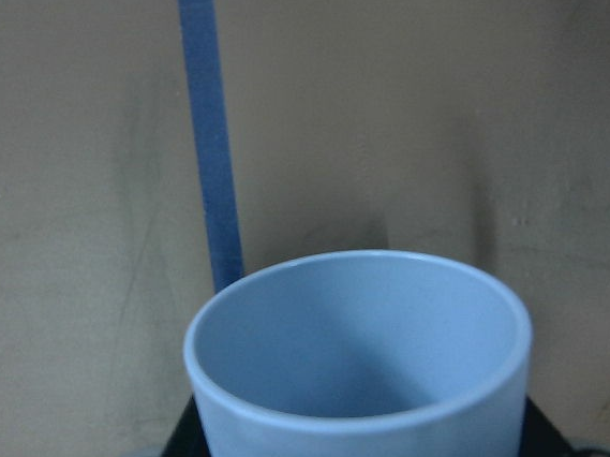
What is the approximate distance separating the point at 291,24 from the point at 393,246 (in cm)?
7.3

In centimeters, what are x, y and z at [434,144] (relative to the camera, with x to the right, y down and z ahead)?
(3.9, -2.5, 15.0)

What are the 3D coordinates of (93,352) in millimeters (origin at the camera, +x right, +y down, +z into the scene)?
(-68, 40, 162)

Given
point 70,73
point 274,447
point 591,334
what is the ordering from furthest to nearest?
point 591,334 → point 70,73 → point 274,447

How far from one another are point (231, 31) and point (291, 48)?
18 millimetres

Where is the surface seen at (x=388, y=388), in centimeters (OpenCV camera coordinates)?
(2.5, 4.8, 15.1)

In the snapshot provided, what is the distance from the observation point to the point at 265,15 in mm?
140

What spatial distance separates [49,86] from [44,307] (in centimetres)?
6.8

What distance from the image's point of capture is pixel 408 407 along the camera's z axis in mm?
151

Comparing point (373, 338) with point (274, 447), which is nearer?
point (274, 447)

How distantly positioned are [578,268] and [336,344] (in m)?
0.08

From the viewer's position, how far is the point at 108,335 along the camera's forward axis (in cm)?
16.1

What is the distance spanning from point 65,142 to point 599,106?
0.16m

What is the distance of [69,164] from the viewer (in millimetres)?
148

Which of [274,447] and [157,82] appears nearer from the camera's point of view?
[274,447]

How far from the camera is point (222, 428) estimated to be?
11.5cm

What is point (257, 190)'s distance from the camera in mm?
151

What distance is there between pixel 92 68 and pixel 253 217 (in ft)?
0.20

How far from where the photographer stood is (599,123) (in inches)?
5.88

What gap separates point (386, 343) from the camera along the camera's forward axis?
0.485 ft

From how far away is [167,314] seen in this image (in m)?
0.16

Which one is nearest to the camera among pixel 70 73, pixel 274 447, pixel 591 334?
pixel 274 447

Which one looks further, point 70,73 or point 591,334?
point 591,334
